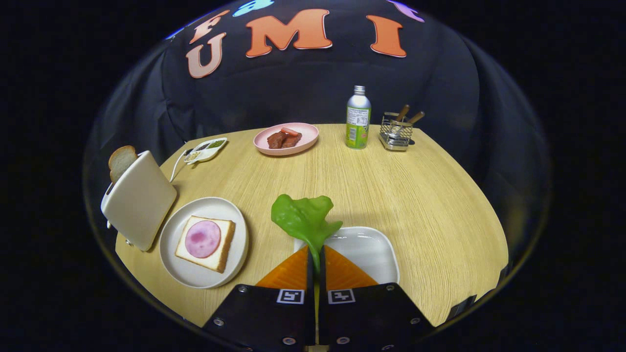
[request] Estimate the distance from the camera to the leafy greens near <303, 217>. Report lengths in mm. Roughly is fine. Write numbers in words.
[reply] One hundred fifty-six millimetres
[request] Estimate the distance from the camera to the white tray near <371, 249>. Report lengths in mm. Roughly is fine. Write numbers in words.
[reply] Two hundred six millimetres
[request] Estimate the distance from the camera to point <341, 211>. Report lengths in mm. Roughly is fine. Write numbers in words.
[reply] Two hundred seventy-eight millimetres
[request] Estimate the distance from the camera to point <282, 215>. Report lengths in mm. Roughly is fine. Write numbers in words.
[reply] One hundred fifty-seven millimetres
